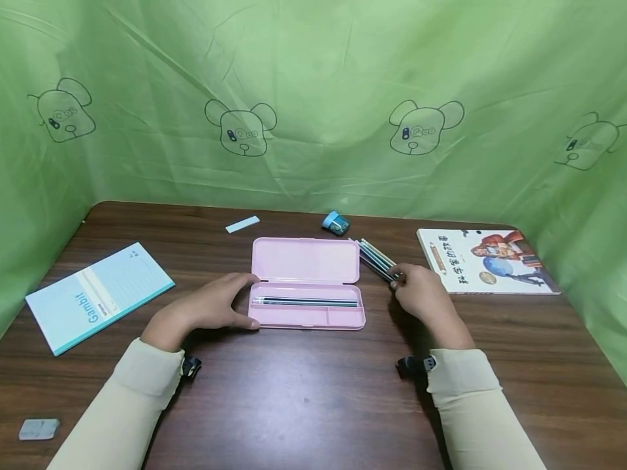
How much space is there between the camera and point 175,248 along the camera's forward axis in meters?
0.593

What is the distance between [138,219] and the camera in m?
0.641

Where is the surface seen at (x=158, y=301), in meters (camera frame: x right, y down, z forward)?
(-0.278, 0.132, 0.519)

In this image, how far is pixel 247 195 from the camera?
65.2 centimetres

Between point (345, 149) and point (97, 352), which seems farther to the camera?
point (345, 149)

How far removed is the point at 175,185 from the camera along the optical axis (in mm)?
635

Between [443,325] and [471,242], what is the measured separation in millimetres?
328

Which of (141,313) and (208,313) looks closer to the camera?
(208,313)

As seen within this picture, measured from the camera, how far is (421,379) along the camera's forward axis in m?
0.491

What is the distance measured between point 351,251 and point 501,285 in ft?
0.999

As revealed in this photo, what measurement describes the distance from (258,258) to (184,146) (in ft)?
0.903

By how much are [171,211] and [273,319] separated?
1.247ft

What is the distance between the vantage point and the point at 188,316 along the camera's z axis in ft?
1.272

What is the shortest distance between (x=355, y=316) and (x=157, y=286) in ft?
1.178

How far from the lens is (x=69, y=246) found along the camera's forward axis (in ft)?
1.881

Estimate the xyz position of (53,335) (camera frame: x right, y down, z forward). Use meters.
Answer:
(-0.418, 0.179, 0.445)

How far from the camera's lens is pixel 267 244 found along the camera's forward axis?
56.5 cm

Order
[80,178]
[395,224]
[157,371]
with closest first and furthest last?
1. [157,371]
2. [80,178]
3. [395,224]

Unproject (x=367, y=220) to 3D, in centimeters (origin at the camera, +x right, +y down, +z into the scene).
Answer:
(12.0, -3.7, 71.8)

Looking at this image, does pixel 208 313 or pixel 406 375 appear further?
pixel 406 375

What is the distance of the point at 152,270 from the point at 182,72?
0.382 meters

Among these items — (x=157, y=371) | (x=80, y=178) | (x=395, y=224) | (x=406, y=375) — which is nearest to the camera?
(x=157, y=371)

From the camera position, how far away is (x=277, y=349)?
1.615 feet
